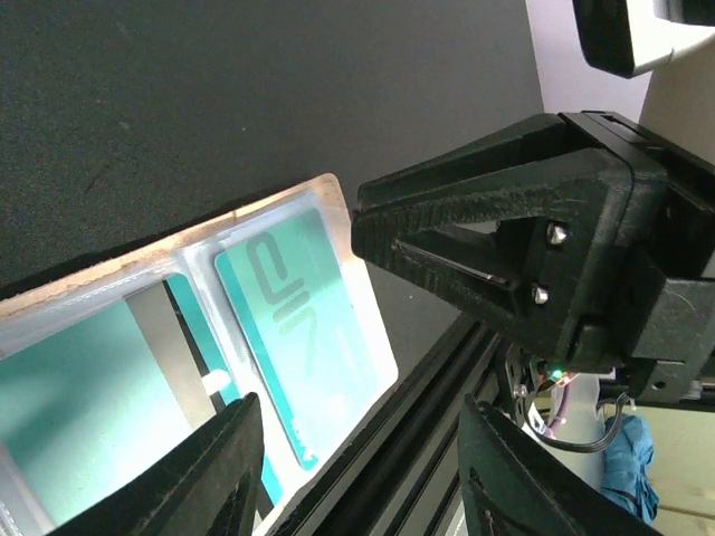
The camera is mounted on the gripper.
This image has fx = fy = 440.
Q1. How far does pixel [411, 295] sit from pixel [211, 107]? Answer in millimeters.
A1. 145 mm

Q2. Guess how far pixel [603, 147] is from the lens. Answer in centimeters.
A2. 13 cm

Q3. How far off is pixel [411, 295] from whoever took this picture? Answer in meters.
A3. 0.25 m

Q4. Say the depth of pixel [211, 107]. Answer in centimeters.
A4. 15 cm

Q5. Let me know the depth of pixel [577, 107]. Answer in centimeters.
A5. 57 cm

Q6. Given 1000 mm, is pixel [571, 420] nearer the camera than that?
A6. Yes

